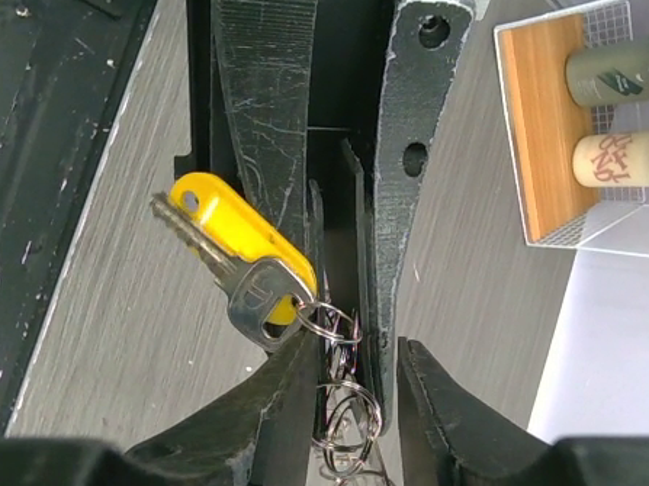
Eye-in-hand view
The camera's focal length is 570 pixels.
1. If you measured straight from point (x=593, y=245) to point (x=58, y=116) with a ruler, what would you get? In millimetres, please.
658 millimeters.
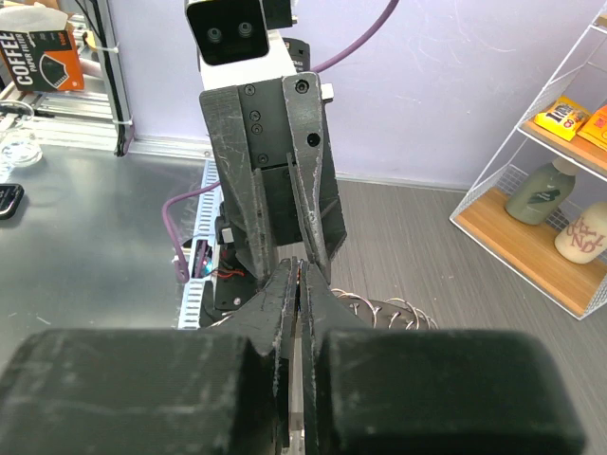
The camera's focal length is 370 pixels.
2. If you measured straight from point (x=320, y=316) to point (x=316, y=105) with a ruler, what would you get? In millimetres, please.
146 millimeters.
